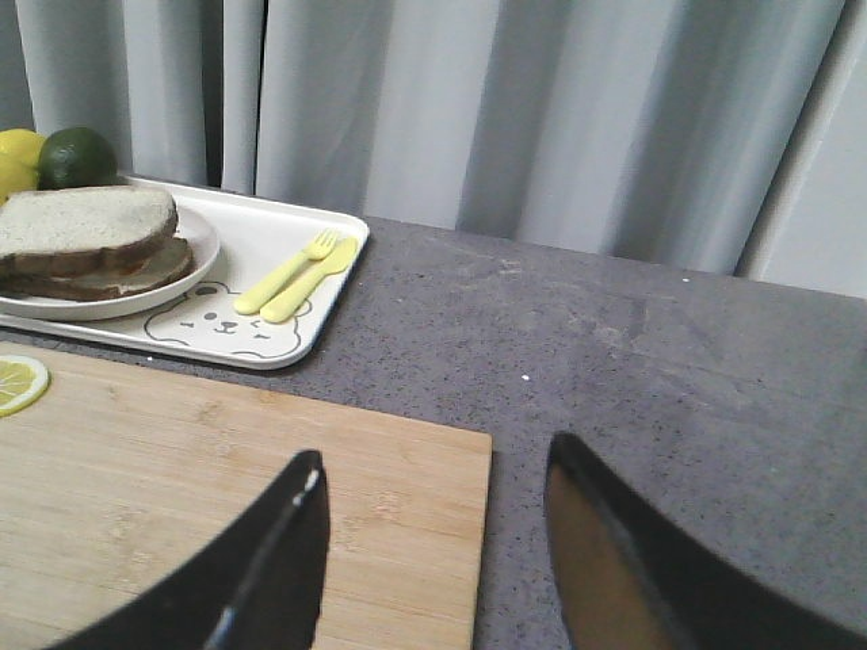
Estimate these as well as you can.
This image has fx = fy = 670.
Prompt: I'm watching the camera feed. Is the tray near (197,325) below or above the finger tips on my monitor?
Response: above

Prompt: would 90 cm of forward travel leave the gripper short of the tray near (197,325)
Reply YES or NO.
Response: NO

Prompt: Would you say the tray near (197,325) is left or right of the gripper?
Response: left

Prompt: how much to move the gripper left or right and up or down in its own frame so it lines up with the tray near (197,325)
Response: left by 18.0 cm, down by 11.7 cm

